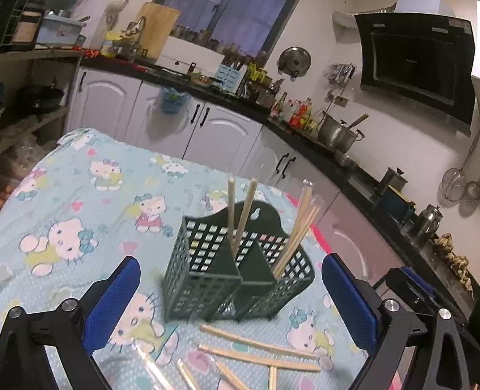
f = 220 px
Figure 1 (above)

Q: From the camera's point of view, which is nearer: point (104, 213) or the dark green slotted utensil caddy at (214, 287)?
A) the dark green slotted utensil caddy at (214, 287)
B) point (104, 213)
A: A
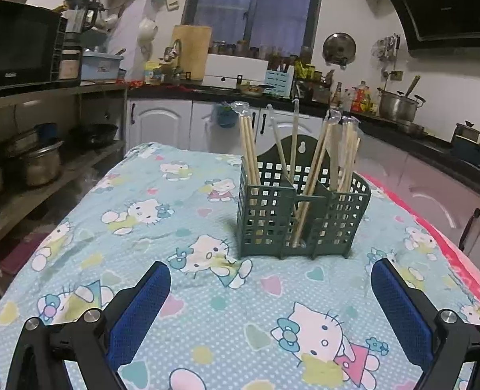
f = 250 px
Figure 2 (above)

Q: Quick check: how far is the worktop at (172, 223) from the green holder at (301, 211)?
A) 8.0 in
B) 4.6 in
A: A
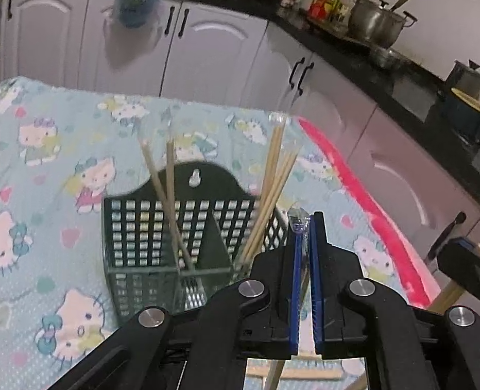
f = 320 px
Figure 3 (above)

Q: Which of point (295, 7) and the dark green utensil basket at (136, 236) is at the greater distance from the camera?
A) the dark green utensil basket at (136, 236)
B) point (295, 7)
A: B
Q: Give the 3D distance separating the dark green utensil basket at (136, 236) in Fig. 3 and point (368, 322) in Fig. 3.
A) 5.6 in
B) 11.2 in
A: B
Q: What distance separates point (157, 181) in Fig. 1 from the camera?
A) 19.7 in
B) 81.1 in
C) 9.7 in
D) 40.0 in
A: A
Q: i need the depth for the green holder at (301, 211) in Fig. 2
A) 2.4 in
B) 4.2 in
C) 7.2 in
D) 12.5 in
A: D
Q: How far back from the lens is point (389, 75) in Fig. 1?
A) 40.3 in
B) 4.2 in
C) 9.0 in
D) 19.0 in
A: A
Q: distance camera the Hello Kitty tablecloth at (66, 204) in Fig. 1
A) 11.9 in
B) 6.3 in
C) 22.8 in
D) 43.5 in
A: A
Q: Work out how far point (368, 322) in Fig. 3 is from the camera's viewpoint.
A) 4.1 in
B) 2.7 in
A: B
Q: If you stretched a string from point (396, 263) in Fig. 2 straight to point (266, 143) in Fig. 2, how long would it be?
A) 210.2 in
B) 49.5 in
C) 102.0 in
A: B
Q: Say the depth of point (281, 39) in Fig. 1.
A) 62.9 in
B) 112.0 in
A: A
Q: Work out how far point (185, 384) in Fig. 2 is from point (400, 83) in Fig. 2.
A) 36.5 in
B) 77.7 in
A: B
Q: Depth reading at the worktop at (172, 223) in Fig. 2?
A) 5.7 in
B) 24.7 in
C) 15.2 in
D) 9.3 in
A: C
